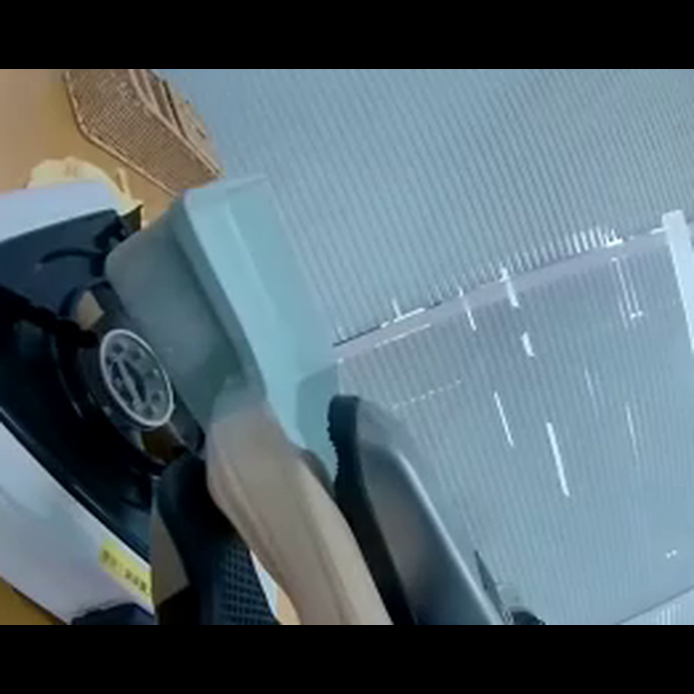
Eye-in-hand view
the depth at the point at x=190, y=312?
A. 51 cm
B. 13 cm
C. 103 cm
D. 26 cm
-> B.
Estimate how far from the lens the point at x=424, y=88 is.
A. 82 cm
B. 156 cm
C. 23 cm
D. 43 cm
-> A.
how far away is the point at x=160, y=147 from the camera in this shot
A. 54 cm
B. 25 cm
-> A.
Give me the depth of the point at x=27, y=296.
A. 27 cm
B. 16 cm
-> B.
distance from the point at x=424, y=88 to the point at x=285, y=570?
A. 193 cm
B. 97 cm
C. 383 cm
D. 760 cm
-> B.
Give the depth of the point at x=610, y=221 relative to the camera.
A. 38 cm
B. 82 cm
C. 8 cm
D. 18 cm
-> B.
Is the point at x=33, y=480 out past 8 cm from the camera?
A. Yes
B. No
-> A.
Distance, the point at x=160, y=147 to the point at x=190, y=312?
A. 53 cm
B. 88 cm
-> A.
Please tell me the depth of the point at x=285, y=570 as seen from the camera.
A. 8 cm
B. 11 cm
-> A.
